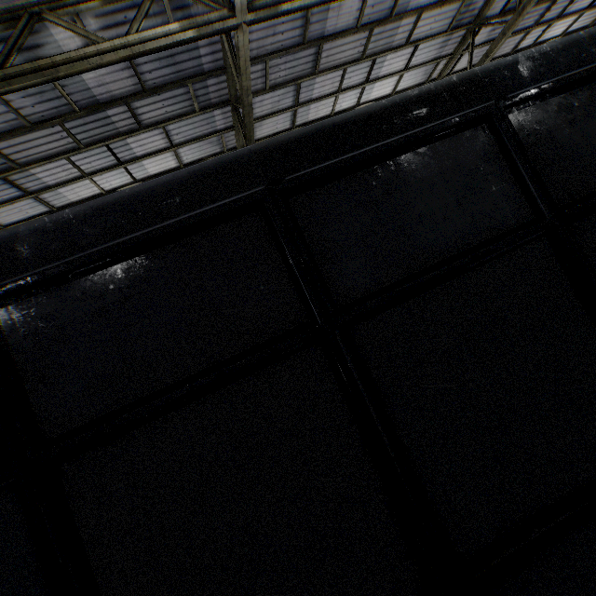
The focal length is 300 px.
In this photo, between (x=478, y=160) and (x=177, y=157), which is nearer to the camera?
(x=478, y=160)

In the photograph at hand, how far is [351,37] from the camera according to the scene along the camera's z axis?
7.46 meters

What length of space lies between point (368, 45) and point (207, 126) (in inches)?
187

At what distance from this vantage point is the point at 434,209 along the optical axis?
229cm

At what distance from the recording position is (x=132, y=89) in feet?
20.7

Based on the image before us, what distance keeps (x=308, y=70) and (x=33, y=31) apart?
5739mm

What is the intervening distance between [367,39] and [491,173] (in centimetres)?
778

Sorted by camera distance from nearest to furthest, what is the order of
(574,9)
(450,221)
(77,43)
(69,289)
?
1. (69,289)
2. (450,221)
3. (77,43)
4. (574,9)

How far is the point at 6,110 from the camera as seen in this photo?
18.5ft

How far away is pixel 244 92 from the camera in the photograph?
6137mm

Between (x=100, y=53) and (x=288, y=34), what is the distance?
4.18 meters

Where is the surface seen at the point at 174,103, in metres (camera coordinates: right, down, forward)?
(-2.93, -4.61, 7.07)

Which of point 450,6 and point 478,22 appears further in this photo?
point 478,22

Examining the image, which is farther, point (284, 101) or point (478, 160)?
point (284, 101)

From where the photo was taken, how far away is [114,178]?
28.0ft

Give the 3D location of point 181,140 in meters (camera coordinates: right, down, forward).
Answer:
(-3.23, -4.37, 8.24)

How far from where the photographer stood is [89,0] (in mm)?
4535

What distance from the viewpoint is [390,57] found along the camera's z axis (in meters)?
8.71

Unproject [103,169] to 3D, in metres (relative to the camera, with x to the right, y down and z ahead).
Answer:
(-5.22, -3.44, 8.01)

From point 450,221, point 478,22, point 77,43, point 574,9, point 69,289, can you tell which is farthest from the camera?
point 574,9

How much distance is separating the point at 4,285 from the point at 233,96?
24.3 ft

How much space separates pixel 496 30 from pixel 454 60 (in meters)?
1.45

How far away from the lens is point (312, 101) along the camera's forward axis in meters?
8.96
